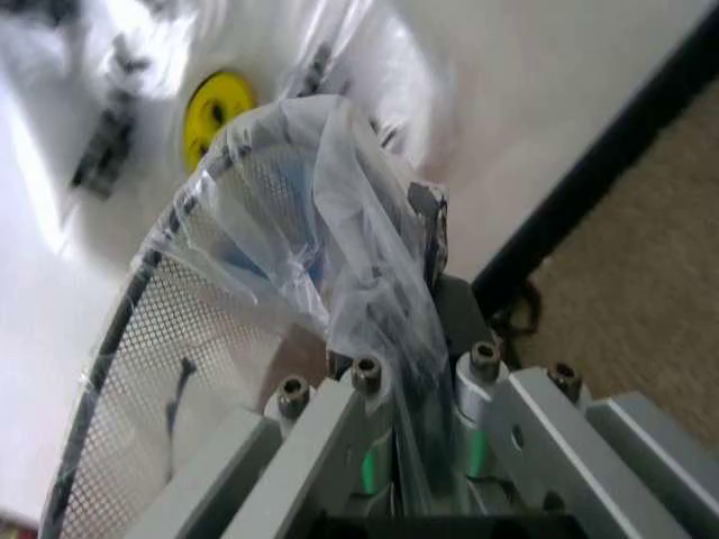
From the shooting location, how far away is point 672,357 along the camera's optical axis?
31.9 centimetres

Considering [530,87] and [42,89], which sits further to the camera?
[530,87]

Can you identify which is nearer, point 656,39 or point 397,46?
point 397,46

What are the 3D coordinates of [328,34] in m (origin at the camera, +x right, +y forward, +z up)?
(-0.022, 0.290, 0.142)

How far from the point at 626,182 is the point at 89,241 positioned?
0.55 metres

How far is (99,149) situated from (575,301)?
0.50 metres

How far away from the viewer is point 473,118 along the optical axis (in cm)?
38.6

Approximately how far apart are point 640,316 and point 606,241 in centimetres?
7.8

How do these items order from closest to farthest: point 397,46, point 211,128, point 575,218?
point 397,46 → point 211,128 → point 575,218

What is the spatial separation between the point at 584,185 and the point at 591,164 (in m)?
0.02

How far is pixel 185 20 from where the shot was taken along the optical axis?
288mm

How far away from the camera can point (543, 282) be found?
448 mm

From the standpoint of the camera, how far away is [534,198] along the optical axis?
427mm

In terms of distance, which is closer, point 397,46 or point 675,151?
point 397,46

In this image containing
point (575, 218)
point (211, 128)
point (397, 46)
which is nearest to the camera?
point (397, 46)

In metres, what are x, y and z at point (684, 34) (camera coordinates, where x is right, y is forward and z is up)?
(0.315, 0.347, 0.171)

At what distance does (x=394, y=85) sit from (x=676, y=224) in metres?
0.30

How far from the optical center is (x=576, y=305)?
40.3cm

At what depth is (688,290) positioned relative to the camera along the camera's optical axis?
1.081 feet

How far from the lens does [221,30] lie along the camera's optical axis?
0.954 feet

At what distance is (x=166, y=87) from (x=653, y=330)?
472 mm

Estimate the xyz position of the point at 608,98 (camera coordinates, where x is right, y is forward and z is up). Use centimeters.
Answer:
(26.2, 37.5, 13.5)

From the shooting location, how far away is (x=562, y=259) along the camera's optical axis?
438mm
